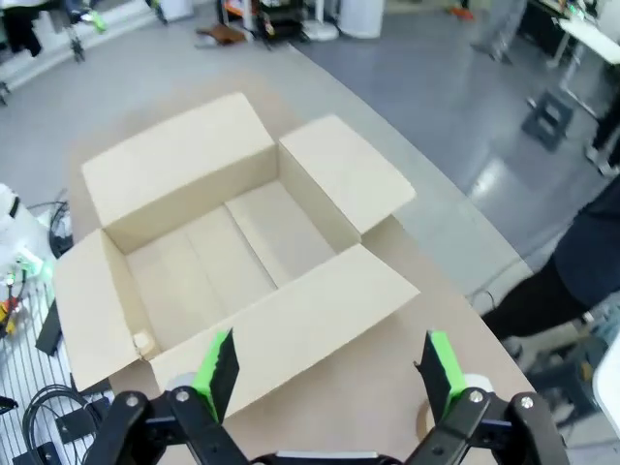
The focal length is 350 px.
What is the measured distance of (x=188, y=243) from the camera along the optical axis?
0.61 metres

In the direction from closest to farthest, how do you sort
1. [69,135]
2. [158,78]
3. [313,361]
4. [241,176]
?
[313,361] < [241,176] < [69,135] < [158,78]

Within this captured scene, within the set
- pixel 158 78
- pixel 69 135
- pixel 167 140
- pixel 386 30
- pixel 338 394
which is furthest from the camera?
pixel 386 30

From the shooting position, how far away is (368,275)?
0.46m

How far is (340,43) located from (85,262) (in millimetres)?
2952

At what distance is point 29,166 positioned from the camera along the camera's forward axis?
6.098 feet

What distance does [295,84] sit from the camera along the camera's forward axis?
231.4 centimetres

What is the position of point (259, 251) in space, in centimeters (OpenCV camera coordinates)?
(-9.0, 1.9, 60.6)

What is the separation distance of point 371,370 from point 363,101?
210.5cm

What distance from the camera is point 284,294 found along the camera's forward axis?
0.46 m

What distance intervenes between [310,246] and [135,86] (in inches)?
98.96

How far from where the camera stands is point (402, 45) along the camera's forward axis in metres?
2.78

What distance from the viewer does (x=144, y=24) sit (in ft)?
9.89

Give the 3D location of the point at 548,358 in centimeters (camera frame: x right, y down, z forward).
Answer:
(115.1, 57.0, 132.0)

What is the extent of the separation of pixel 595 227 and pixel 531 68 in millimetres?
3365

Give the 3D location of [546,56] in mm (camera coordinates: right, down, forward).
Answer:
(2978, -2315, 3172)

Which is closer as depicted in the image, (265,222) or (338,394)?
(338,394)

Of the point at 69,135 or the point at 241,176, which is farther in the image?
the point at 69,135

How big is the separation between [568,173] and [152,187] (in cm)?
265.6

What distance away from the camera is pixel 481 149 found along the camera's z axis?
2063 millimetres

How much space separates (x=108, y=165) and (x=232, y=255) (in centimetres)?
27.9

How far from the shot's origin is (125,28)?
2.90 meters

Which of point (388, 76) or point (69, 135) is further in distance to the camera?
point (388, 76)
